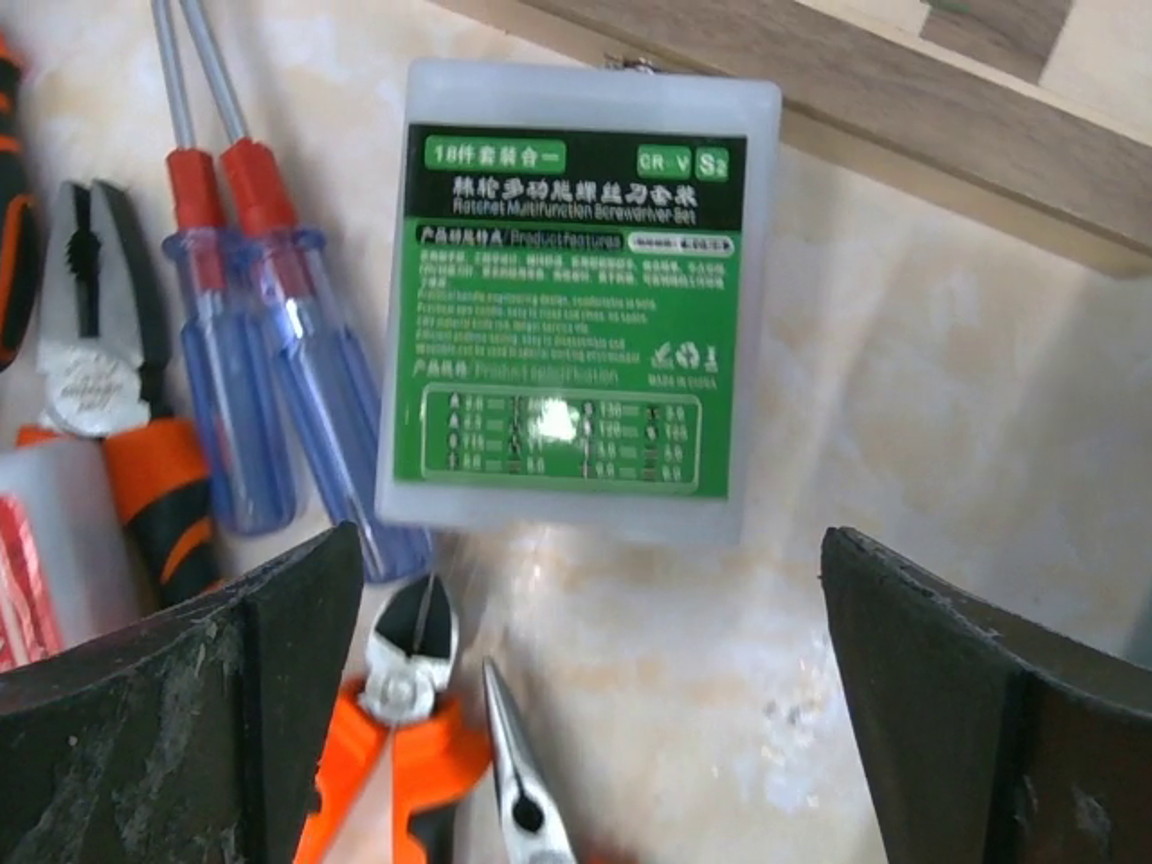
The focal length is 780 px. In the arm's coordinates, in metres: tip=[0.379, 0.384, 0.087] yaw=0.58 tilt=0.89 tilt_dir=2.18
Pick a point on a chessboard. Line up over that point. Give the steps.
Chessboard: pixel (999, 126)
Where the gripper would land: (597, 531)
Error right in the image ≈ 0.096 m
Error up in the image ≈ 0.096 m
Image right, in the arm's axes = (cos(yaw), sin(yaw)) = (cos(0.58), sin(0.58)) = (0.836, 0.548)
Image up, in the arm's axes = (-sin(yaw), cos(yaw)) = (-0.548, 0.836)
Move = error right * image right + error up * image up = 0.096 * (0.836, 0.548) + 0.096 * (-0.548, 0.836) = (0.028, 0.133) m
Goal = tip + move = (0.379, 0.384) + (0.028, 0.133) = (0.407, 0.517) m
Length of the move = sqrt(0.028^2 + 0.133^2) = 0.136 m
Lined up before moving (within 0.02 m)? 0.136 >= 0.02, so no
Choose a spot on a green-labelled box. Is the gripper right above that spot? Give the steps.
Green-labelled box: pixel (576, 297)
Where the gripper would land: (597, 531)
Error right in the image ≈ -0.004 m
Error up in the image ≈ 0.052 m
Image right, in the arm's axes = (cos(yaw), sin(yaw)) = (cos(0.58), sin(0.58)) = (0.836, 0.548)
Image up, in the arm's axes = (-sin(yaw), cos(yaw)) = (-0.548, 0.836)
Move = error right * image right + error up * image up = -0.004 * (0.836, 0.548) + 0.052 * (-0.548, 0.836) = (-0.032, 0.041) m
Goal = tip + move = (0.379, 0.384) + (-0.032, 0.041) = (0.347, 0.425) m
Length of the move = sqrt((-0.032)^2 + 0.041^2) = 0.052 m
Lined up (within 0.02 m)? 0.052 >= 0.02, so no
